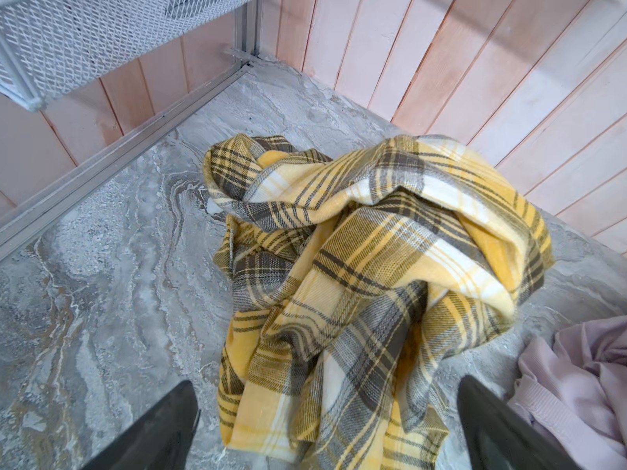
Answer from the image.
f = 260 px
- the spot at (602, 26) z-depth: 12.1in
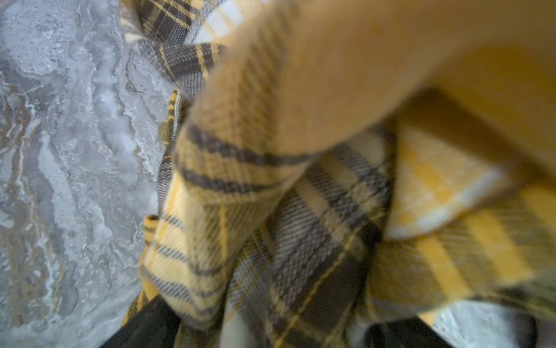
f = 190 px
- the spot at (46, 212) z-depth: 5.1in
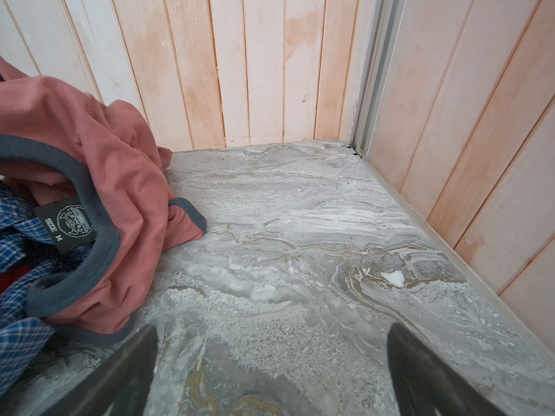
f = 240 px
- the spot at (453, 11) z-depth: 11.7in
